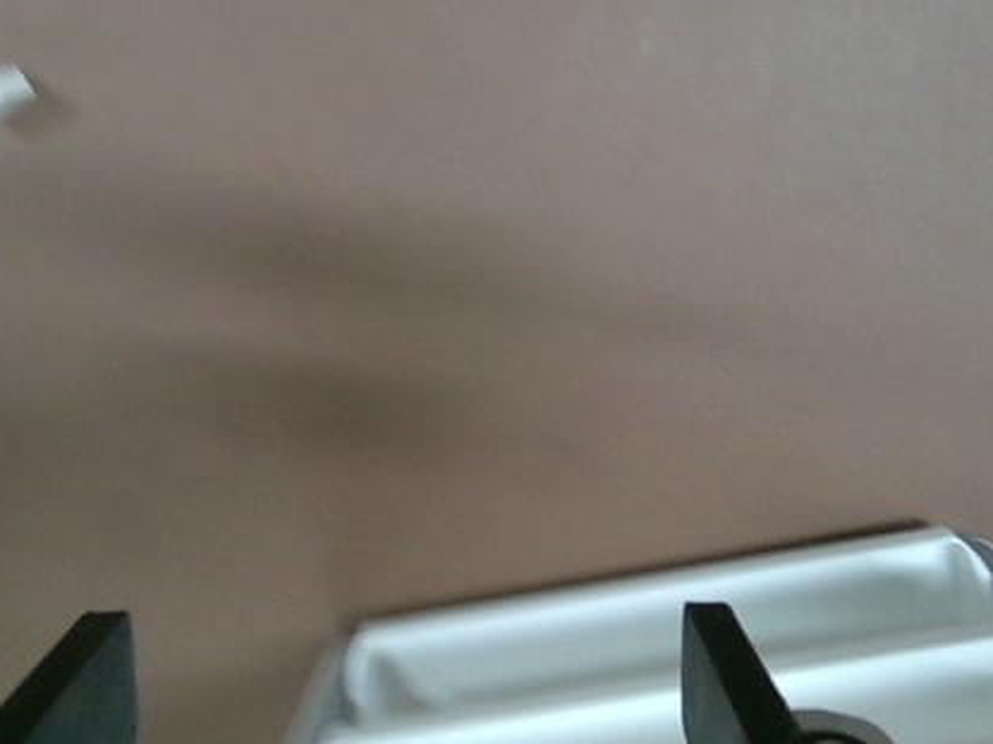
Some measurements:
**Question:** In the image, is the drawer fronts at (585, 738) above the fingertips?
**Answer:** No

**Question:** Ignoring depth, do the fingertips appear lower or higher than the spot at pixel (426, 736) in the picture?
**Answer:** Higher

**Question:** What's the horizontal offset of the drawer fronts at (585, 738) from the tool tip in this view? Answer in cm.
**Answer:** Right: 5 cm

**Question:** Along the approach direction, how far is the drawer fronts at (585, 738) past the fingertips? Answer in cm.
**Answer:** About 15 cm

